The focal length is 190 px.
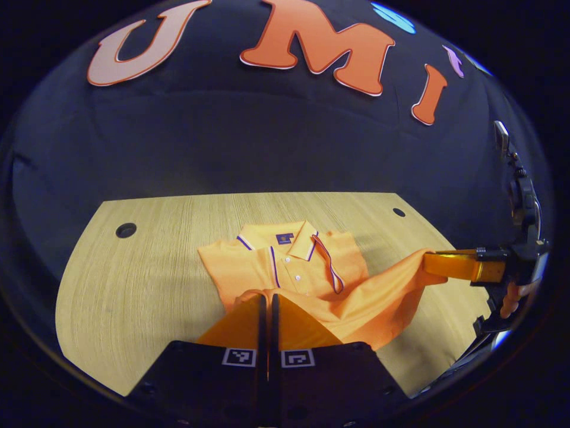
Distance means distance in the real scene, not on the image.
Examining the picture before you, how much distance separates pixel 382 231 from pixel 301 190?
0.919ft

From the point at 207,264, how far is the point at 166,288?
9.0cm

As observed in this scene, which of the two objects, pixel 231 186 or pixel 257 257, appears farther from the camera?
pixel 231 186

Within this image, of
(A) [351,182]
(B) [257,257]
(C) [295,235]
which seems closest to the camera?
(B) [257,257]

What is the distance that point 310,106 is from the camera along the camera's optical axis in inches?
14.81

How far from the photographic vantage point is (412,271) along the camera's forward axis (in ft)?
0.69

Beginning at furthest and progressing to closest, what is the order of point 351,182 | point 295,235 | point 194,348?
point 351,182 > point 295,235 > point 194,348

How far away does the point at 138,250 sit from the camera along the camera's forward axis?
290 mm

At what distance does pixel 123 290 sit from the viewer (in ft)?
0.69

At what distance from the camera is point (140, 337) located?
158mm

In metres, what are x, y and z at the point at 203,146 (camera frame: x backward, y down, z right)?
(-0.387, -0.180, -0.186)

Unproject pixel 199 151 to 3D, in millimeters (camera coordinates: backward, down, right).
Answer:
(-392, -170, -198)

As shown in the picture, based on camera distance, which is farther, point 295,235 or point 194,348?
point 295,235

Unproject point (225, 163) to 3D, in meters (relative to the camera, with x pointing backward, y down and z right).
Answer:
(-0.438, -0.142, -0.145)

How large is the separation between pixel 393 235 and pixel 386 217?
10.4 centimetres

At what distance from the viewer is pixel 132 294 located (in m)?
0.21

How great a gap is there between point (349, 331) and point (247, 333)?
159 millimetres

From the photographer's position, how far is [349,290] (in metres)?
0.31

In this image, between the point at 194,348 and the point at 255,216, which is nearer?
the point at 194,348

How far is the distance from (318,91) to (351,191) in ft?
1.33

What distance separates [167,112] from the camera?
0.30 m

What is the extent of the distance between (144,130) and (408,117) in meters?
0.75

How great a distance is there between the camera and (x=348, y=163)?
545 mm
